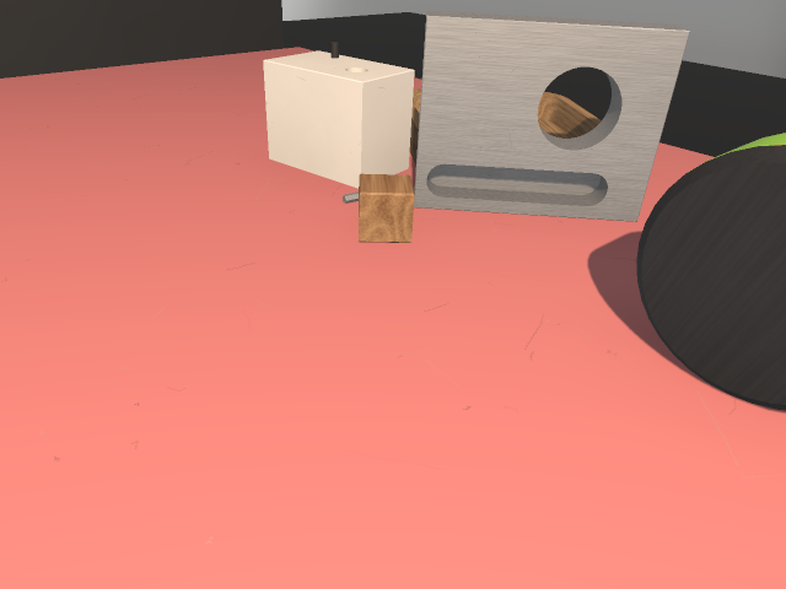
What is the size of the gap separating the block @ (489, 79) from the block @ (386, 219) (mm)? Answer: 19 mm
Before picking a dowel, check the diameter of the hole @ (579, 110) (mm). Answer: 41 mm
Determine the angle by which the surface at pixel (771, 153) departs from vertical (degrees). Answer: 42 deg
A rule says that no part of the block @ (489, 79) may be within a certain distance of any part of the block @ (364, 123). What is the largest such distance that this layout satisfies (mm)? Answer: 27 mm
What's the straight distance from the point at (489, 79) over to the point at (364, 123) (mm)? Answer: 74 mm
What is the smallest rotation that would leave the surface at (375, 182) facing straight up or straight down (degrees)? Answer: 0 deg
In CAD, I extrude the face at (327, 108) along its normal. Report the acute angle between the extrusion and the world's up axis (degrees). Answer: 90 deg
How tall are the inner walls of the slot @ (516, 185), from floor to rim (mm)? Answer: 16 mm
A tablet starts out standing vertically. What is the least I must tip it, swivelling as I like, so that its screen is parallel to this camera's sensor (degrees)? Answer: 31 deg
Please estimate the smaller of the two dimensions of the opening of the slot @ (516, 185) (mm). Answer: 19 mm
